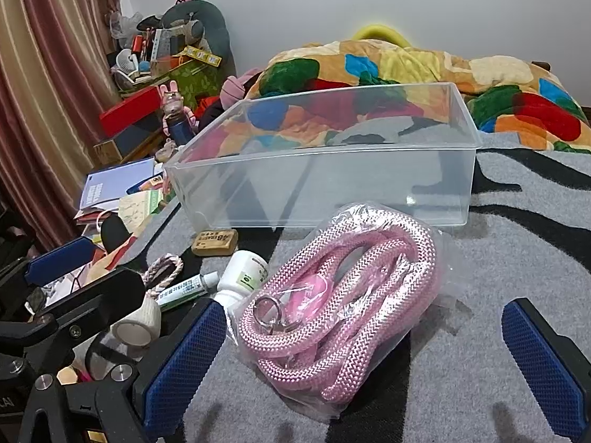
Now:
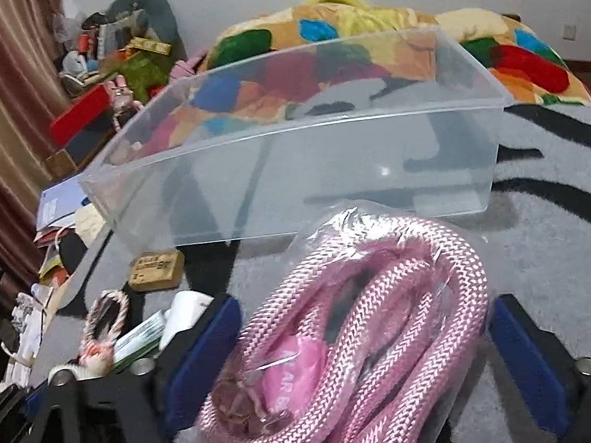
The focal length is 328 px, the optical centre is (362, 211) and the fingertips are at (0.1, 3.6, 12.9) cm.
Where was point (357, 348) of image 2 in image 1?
[351, 289]
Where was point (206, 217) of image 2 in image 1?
[257, 209]
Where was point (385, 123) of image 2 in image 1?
[401, 155]
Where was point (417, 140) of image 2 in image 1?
[425, 170]
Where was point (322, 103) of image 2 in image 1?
[357, 134]
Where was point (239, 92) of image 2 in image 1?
[286, 114]
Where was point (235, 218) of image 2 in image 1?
[281, 212]
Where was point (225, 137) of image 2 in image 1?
[275, 152]
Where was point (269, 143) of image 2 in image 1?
[312, 161]
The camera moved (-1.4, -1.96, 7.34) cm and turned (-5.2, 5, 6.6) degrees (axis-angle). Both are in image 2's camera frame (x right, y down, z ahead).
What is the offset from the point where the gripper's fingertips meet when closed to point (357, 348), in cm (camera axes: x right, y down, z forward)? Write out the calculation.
Same point in image 1: (351, 289)
Lens distortion: too large to triangulate
Estimated depth: about 10.0 cm
Right of the camera: about -0.2 cm
Down from the camera: about 4.5 cm
Offset = (right, down, depth) - fingertips = (-0.2, 4.5, 10.0) - (0.1, 3.6, 12.9) = (-0.3, 0.9, -2.9) cm
Would the fingertips close on that exact spot? maybe
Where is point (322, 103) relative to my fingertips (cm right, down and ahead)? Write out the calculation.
Same point in image 1: (357, 134)
Lens distortion: small
With the camera's turn undone = (357, 134) rotated by (5.2, -5, -6.6) degrees = (317, 104)
Shift in x = 317 - 322 = -5 px, too small to triangulate
Estimated depth: about 28.7 cm
Right of the camera: about -3.7 cm
Down from the camera: about -9.8 cm
Offset = (right, down, depth) - fingertips = (-3.7, -9.8, 28.7) - (0.1, 3.6, 12.9) = (-3.8, -13.4, 15.8) cm
Would the fingertips close on that exact spot? no
